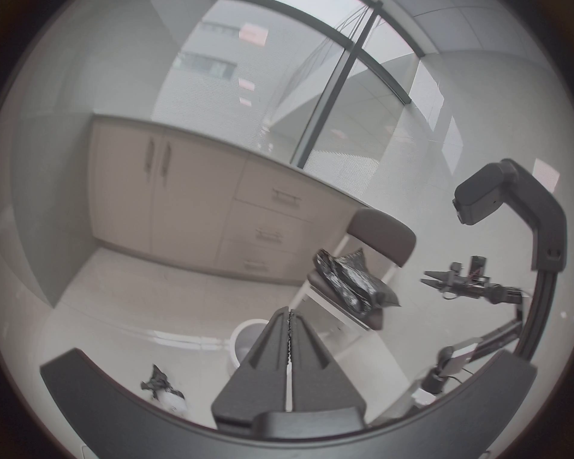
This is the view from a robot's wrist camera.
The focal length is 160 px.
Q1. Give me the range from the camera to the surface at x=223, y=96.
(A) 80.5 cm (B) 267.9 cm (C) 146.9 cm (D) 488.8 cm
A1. (A) 80.5 cm

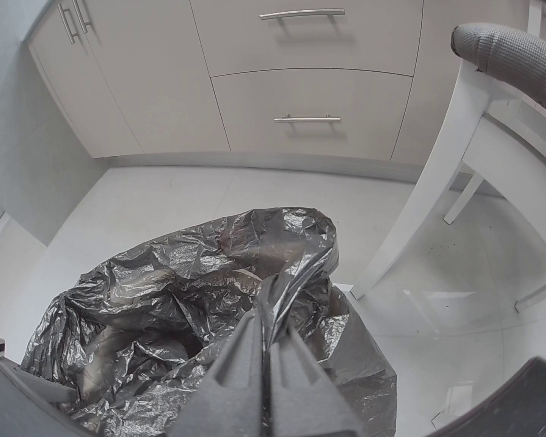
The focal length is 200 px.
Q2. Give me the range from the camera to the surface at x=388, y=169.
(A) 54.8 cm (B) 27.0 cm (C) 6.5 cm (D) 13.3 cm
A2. (A) 54.8 cm

